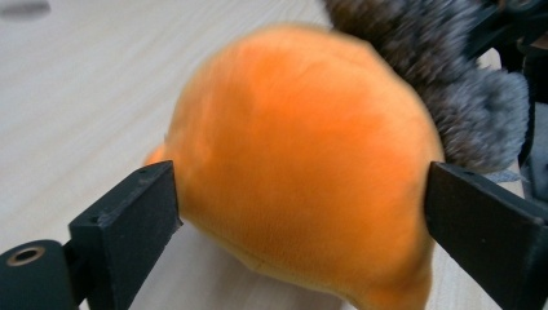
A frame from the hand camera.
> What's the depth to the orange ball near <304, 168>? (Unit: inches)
approx. 3.2 in
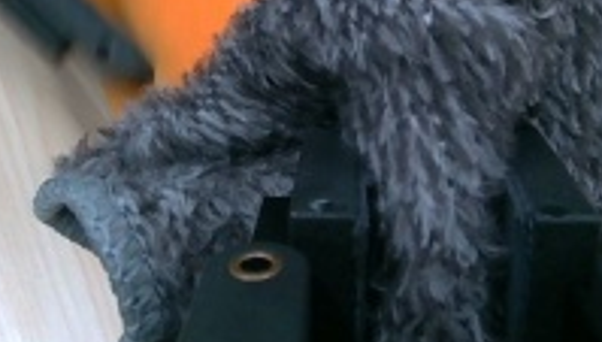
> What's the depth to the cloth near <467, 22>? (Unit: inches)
approx. 3.0 in
